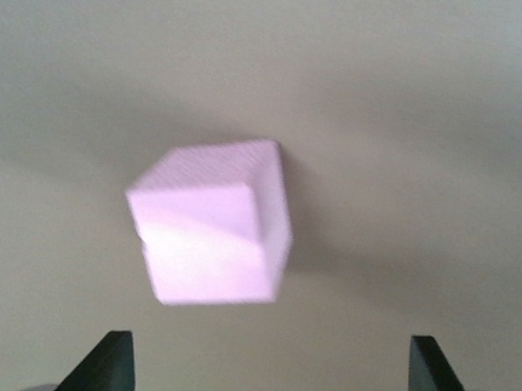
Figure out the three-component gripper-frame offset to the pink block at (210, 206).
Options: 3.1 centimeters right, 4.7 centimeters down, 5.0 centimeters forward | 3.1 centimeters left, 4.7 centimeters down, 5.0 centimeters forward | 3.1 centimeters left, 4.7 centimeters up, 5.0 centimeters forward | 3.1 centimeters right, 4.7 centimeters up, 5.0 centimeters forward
3.1 centimeters left, 4.7 centimeters up, 5.0 centimeters forward
